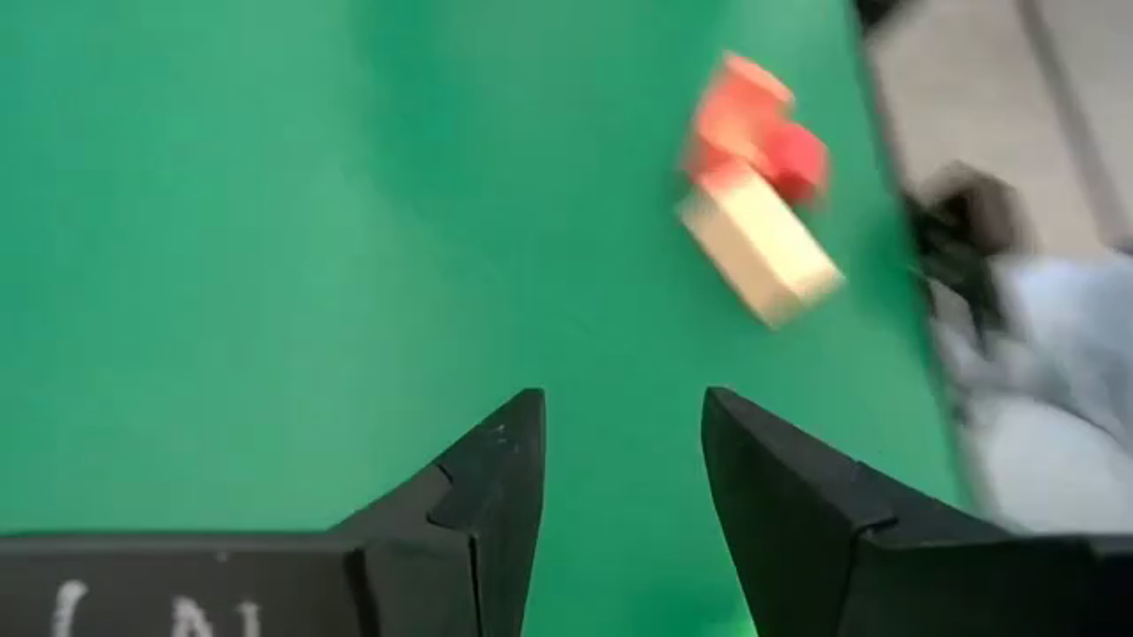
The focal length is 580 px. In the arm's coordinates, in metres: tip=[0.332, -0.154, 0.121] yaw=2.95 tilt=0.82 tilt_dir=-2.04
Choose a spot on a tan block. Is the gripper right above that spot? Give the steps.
Tan block: pixel (765, 259)
Spot straight below the gripper: (510, 505)
Offset right in the image ≈ 0.101 m
Offset up in the image ≈ 0.103 m
Image right, in the arm's axes = (cos(yaw), sin(yaw)) = (cos(2.95), sin(2.95)) = (-0.982, 0.190)
Image up, in the arm's axes = (-sin(yaw), cos(yaw)) = (-0.190, -0.982)
Move = offset right × image right + offset up × image up = 0.101 × (-0.982, 0.190) + 0.103 × (-0.190, -0.982) = (-0.119, -0.082) m
Target = tip + move = (0.332, -0.154) + (-0.119, -0.082) = (0.213, -0.236) m
Distance to move = √((-0.119)² + (-0.082)²) = 0.145 m
Lined up (within 0.02 m)? 0.145 ≥ 0.02, so no
